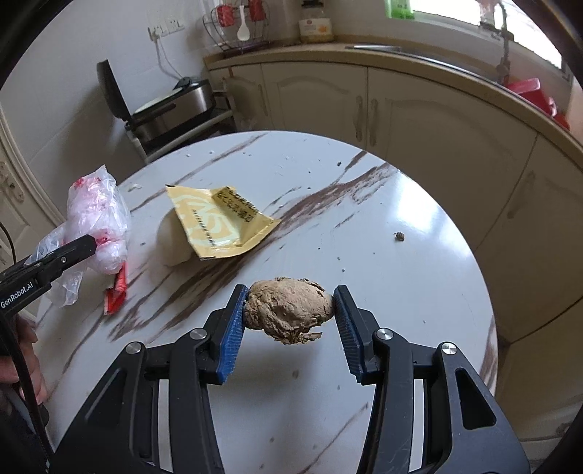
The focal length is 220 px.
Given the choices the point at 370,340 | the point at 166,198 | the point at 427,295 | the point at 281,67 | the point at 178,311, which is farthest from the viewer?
the point at 281,67

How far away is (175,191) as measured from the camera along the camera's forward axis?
0.20 metres

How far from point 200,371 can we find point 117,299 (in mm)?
169

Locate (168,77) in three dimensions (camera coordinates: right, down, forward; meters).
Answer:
(-0.608, -0.804, 0.811)

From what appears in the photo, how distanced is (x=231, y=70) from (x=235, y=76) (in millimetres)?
42

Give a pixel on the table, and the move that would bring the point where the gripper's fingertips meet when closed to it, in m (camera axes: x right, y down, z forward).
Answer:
(419, 255), offset (0.108, -0.020, 0.033)

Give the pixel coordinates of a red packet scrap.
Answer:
[116,292]

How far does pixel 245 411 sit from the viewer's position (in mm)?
110

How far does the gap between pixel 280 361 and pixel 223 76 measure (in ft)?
3.80

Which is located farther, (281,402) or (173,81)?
(173,81)

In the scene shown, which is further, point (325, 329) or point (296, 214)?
point (296, 214)

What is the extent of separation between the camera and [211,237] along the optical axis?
6.79 inches

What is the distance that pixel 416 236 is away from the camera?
174 mm

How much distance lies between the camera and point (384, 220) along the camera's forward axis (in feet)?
0.63

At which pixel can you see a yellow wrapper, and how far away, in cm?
(218, 223), 19.1 cm

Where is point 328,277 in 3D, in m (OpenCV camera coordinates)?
(0.031, 0.032, 0.165)

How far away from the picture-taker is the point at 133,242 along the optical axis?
22.6 centimetres

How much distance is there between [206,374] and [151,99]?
4.079 feet

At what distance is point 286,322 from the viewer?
101 millimetres

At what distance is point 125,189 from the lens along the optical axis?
317mm
